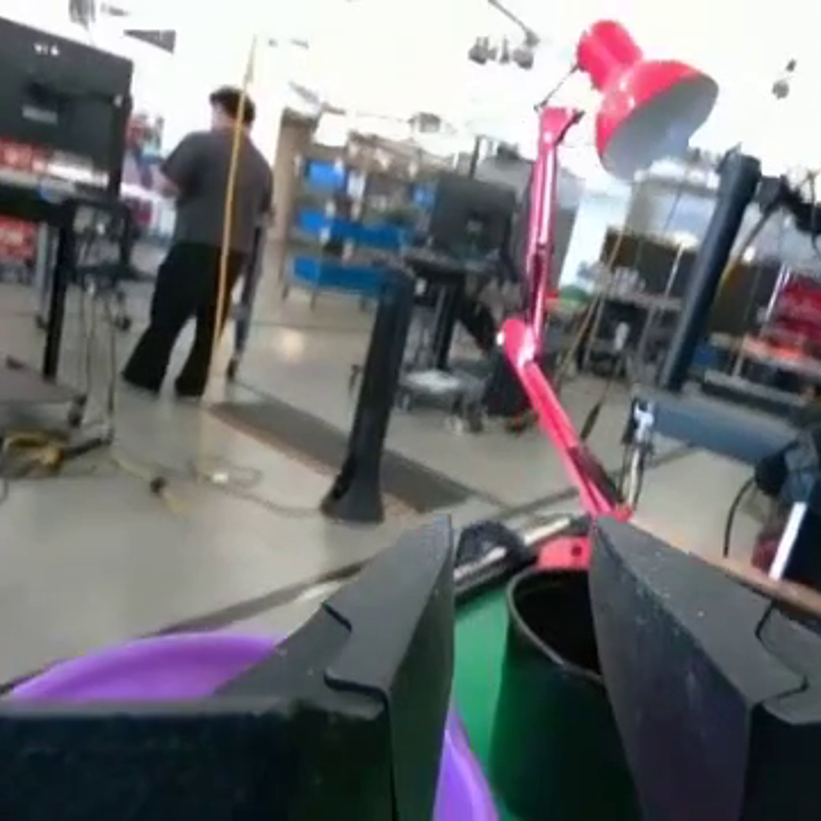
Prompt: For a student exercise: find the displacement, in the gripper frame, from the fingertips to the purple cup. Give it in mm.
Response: Left 122 mm / down 133 mm / forward 137 mm.

